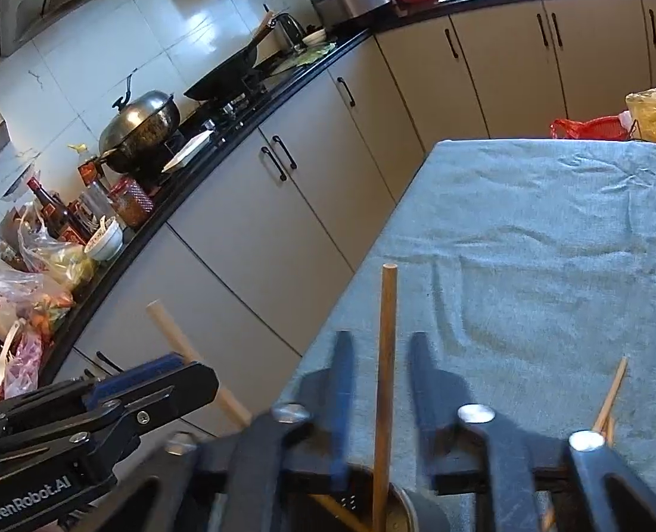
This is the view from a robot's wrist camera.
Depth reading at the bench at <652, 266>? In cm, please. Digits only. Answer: 23.1
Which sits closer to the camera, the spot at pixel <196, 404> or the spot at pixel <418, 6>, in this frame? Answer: spot at pixel <196, 404>
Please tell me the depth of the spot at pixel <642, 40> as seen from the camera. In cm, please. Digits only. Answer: 68.7
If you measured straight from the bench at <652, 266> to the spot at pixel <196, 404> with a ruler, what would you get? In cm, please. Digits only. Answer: 35.9
